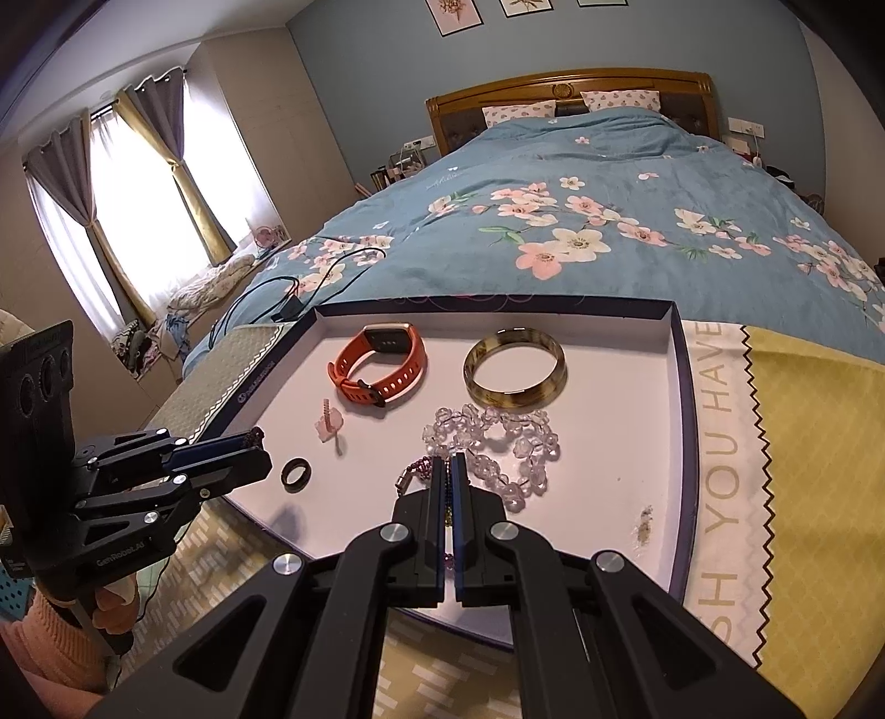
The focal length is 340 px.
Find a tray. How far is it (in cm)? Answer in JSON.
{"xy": [622, 418], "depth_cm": 15.8}
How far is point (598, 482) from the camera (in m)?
0.140
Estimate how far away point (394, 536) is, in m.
0.075
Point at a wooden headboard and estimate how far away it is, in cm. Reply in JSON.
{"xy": [449, 118], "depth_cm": 171.6}
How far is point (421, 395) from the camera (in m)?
0.215
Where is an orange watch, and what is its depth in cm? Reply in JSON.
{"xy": [391, 338], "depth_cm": 24.0}
